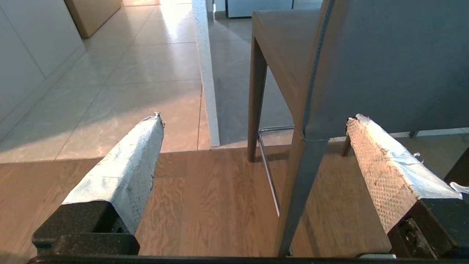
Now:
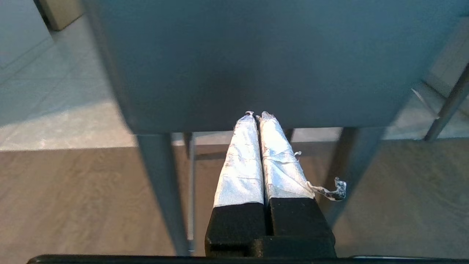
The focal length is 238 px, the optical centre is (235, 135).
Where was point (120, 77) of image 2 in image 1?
[338, 81]
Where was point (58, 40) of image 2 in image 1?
[89, 48]
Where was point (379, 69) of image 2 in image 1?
out of view
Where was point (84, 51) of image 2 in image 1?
[118, 57]
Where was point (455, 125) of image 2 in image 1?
out of view
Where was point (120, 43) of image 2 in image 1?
[361, 47]
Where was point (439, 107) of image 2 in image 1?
out of view
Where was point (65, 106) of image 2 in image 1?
[112, 112]
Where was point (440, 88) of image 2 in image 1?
out of view
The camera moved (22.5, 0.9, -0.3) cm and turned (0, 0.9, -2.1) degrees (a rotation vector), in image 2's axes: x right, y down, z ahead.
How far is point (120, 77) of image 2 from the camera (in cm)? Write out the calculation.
Same point in image 1: (338, 81)
Lens distortion: small
Corrected for the turn = (338, 81) rotated by (0, -0.9, 2.1) degrees = (335, 85)
Parallax in x = 335 - 120 = 215 px
Pixels from centre = 335 - 235 = 100 px
Depth = (focal length * move right - pixels from centre * move ahead) / parallax = (238 * 22.5 - 100 * (-0.3)) / 215 = (5355 - (-30)) / 215 = 5385 / 215 = 25.0 cm
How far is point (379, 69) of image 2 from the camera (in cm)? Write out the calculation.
Same point in image 1: out of view, so can't triangulate
Depth: about 25.9 cm
